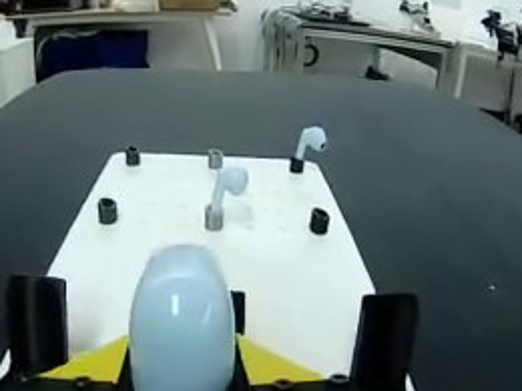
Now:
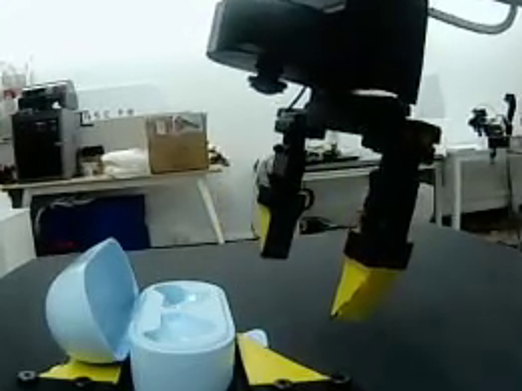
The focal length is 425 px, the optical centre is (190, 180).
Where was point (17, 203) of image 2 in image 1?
[20, 33]
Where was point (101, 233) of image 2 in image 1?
[102, 62]
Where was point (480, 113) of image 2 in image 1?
[495, 15]
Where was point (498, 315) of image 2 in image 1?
[507, 178]
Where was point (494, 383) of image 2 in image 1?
[506, 227]
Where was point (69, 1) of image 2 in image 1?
out of view
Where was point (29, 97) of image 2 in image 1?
out of view
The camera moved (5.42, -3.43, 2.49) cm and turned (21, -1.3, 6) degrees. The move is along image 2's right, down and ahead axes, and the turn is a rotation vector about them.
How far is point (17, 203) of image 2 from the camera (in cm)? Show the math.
Same point in image 1: (20, 33)
Lens distortion: too large to triangulate
Estimated depth: about 271.8 cm
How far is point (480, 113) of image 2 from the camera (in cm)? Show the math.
Same point in image 1: (495, 15)
Lens distortion: too large to triangulate
Estimated depth: about 251.7 cm
